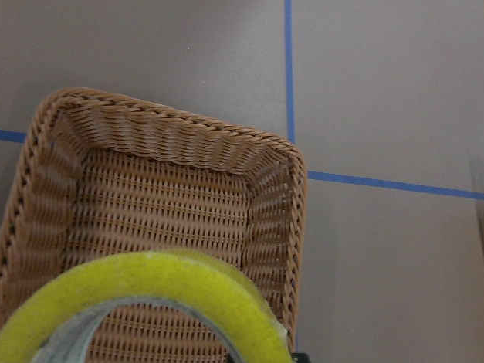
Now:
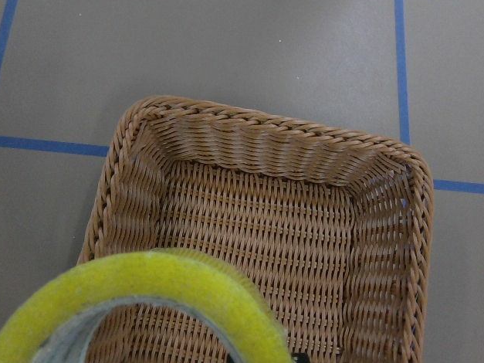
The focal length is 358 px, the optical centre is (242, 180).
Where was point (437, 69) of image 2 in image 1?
[316, 83]
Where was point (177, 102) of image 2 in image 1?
[94, 94]
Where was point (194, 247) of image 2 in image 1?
[109, 226]
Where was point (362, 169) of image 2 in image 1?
[255, 160]
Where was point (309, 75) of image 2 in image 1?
[214, 80]
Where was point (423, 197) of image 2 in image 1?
[299, 181]
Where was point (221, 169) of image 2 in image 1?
[134, 157]
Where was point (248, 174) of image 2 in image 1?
[159, 162]
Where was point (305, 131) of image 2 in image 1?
[207, 125]
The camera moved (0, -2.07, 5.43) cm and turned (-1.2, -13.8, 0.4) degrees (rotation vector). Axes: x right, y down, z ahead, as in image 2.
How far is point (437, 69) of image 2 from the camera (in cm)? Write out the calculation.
Same point in image 1: (316, 83)
Lens distortion: small
With the camera's turn undone = (316, 83) rotated by (1.2, 13.8, -0.4) degrees = (413, 65)
Parallax in x = 413 - 437 = -24 px
Pixels from centre = 413 - 242 = 171 px
Depth = (focal length * move right - pixels from centre * move ahead) / parallax = (358 * 0 - 171 * 5.43) / (-24) = (0 - 928.53) / (-24) = -928.53 / (-24) = 38.7 cm
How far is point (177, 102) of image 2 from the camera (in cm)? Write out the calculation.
Same point in image 1: (94, 94)
Lens distortion: small
With the camera's turn undone = (94, 94) rotated by (1.2, 13.8, -0.4) degrees = (186, 93)
Parallax in x = 186 - 177 = 9 px, too small to triangulate
Depth by eye: about 27.8 cm
